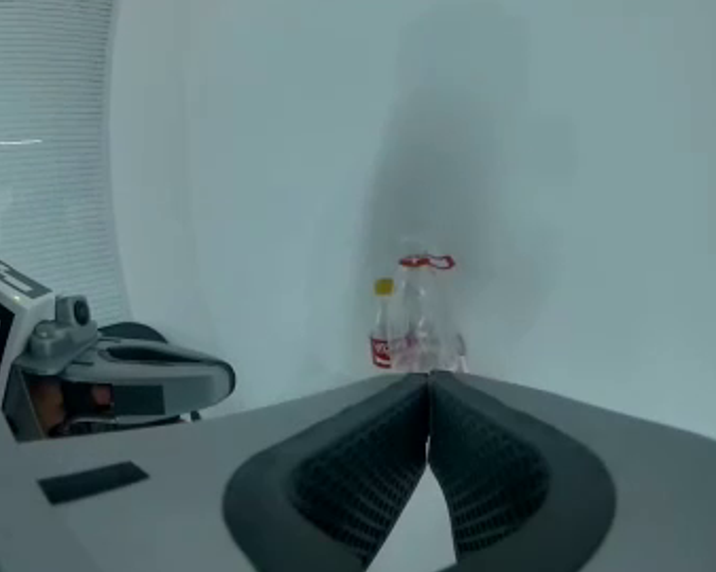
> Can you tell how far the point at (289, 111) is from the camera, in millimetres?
534 mm
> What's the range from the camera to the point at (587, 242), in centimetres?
28.1 cm
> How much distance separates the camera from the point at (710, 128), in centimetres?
15.4 cm
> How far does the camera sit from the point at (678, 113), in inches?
6.7 in
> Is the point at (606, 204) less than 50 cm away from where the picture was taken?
yes
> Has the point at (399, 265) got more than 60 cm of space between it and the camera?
no
